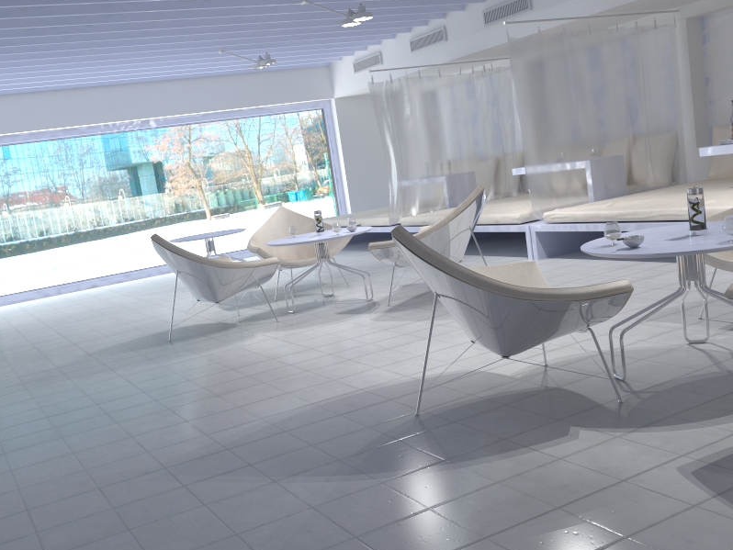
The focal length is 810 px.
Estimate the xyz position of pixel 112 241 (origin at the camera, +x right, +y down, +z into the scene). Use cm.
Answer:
(-374, -49, 1187)

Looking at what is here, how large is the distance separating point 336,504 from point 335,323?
2973mm

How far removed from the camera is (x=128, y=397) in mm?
4221

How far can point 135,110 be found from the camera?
1021cm

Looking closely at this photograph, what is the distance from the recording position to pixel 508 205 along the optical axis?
8.10 metres

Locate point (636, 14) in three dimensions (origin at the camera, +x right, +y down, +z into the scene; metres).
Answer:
(2.41, -2.33, 7.44)

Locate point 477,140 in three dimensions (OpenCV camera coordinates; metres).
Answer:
(1.25, -1.52, 9.34)

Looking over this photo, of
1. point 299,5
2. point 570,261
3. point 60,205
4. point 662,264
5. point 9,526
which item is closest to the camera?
point 9,526

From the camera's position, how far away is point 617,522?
212 centimetres

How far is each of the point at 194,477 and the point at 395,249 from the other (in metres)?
2.97

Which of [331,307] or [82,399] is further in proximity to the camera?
[331,307]

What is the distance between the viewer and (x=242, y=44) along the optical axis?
8.66 meters

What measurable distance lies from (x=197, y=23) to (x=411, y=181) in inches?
113

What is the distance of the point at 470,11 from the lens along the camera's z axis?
8.67 metres

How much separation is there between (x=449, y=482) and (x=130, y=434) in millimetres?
1635

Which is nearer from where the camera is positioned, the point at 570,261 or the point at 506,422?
the point at 506,422

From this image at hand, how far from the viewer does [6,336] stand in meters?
7.07

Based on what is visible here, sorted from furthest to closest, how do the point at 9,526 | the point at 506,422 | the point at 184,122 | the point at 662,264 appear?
the point at 184,122, the point at 662,264, the point at 506,422, the point at 9,526

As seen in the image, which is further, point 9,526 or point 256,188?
point 256,188

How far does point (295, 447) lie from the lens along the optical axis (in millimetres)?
3057

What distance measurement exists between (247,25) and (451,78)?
8.09 ft

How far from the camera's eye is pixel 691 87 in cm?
772

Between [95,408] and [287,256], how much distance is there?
3352mm
